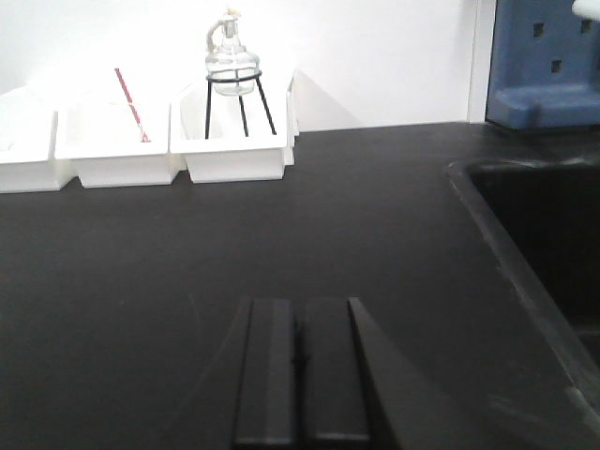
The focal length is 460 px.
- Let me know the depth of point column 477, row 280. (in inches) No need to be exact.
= 17
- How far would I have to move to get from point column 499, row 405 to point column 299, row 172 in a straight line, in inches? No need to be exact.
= 17
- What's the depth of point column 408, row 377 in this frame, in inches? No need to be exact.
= 3
